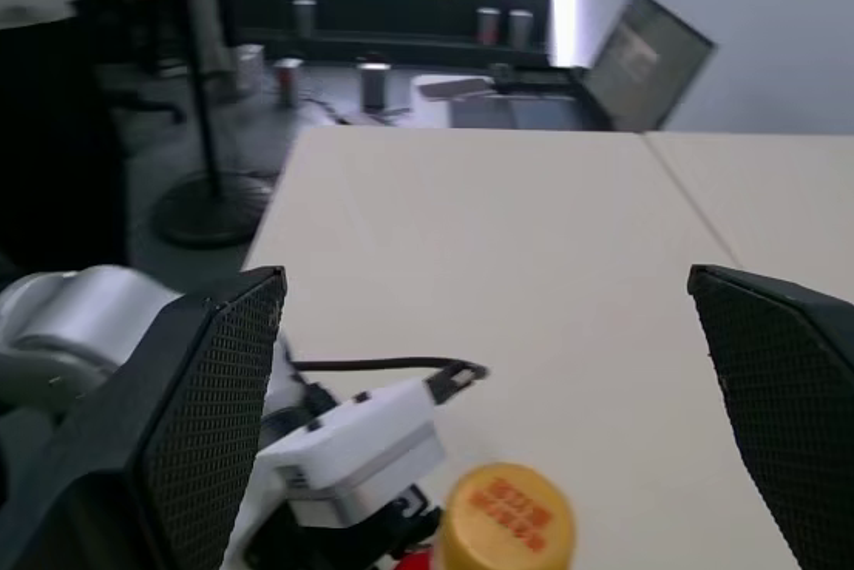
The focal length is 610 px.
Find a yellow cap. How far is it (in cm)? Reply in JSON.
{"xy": [504, 530], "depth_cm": 14.2}
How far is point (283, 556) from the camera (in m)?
0.200
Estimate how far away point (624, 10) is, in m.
0.909
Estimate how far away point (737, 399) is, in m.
0.088
